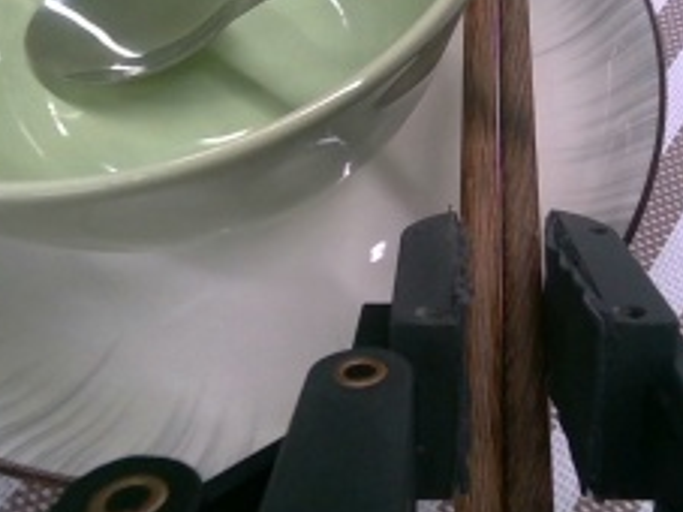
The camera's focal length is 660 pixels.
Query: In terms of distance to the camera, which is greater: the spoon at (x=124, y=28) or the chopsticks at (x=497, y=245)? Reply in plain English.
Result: Given the spoon at (x=124, y=28) and the chopsticks at (x=497, y=245), the farther one from the lens is the spoon.
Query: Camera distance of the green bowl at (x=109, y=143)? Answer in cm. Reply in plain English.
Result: Measured from the camera, the green bowl at (x=109, y=143) is 14.7 cm away.
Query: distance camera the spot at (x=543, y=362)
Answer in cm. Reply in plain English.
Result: The spot at (x=543, y=362) is at a depth of 8.5 cm.
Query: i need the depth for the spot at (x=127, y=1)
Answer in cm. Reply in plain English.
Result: From where the picture was taken, the spot at (x=127, y=1) is about 15.1 cm away.
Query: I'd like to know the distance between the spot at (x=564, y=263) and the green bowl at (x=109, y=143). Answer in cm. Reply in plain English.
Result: distance from the spot at (x=564, y=263) to the green bowl at (x=109, y=143) is roughly 10.4 cm
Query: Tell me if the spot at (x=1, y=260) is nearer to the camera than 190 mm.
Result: Yes.
